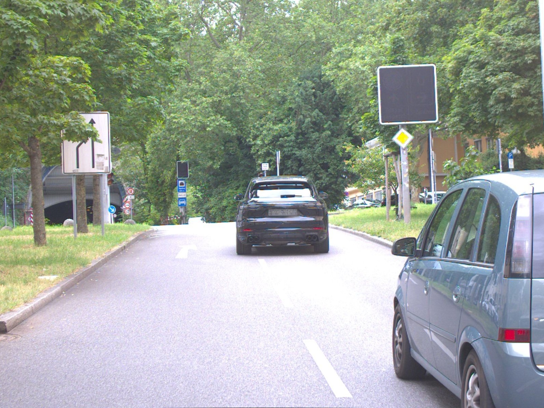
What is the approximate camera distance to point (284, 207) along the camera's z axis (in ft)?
77.7

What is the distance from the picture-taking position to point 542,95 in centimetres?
2996

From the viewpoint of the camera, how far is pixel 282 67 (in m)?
75.9

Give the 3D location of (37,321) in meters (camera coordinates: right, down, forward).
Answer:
(-2.65, 1.31, 13.09)

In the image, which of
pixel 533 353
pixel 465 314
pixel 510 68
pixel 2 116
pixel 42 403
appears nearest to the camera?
pixel 533 353

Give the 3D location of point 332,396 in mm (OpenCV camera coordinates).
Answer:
(435, 1377, 8393)

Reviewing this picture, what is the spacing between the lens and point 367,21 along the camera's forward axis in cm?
6952

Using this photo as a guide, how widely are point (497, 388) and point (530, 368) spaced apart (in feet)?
1.69

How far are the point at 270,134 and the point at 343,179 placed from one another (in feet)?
18.0

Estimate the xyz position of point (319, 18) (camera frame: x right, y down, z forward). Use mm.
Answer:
(2938, -11287, 71525)

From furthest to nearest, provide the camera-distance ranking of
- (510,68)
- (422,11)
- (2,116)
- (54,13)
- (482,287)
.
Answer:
1. (422,11)
2. (510,68)
3. (2,116)
4. (54,13)
5. (482,287)

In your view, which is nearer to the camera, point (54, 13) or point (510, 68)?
point (54, 13)

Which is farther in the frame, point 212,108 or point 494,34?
point 212,108

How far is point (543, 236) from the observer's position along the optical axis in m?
5.71

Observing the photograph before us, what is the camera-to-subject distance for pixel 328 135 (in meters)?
68.4

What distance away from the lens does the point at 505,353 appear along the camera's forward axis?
5.84 m

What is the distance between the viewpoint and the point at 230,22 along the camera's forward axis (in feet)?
245

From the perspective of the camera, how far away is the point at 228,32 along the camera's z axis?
7620 centimetres

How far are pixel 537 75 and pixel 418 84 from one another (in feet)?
9.96

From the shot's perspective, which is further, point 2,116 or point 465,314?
point 2,116

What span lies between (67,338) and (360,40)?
2370 inches

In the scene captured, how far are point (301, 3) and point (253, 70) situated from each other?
329 inches

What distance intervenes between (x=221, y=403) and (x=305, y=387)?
0.89 meters
